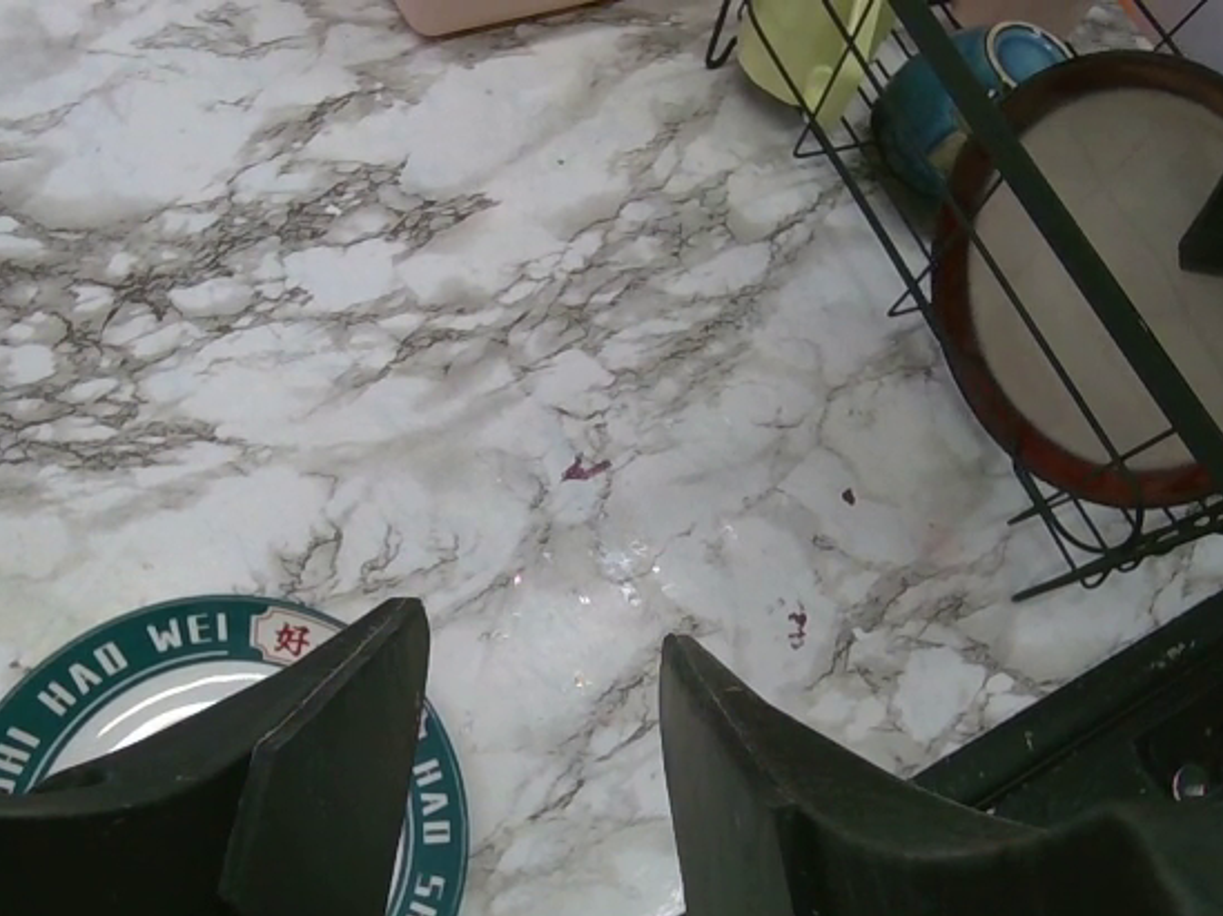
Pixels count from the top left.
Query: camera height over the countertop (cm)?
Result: 39.9
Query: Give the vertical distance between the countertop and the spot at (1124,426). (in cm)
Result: 7.3
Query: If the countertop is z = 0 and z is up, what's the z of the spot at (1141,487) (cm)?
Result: 6.5
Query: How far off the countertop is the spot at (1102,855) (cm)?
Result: 36.5
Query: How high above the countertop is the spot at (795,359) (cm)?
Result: 0.0
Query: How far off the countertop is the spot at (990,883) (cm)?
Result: 35.7
